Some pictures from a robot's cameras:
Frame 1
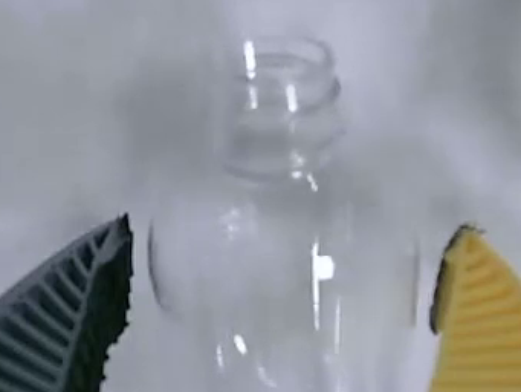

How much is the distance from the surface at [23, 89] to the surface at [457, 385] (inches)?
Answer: Close to 3.3 inches.
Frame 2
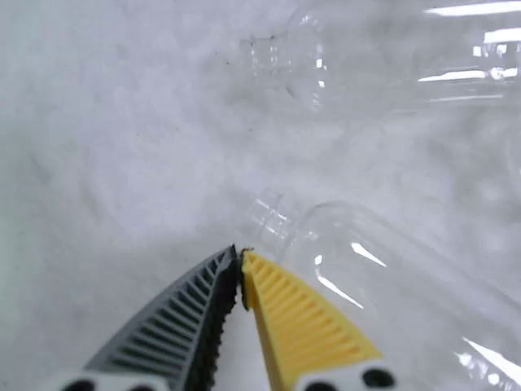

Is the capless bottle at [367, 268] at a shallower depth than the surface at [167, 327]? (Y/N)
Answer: N.
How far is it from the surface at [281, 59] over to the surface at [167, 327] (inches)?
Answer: ~4.6 inches
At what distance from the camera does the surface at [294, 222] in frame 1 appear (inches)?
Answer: Its depth is about 5.3 inches.
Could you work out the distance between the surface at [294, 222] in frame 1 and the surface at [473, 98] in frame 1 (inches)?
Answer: Around 1.6 inches, point to point.
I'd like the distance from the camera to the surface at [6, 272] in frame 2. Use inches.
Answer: Around 6.0 inches.
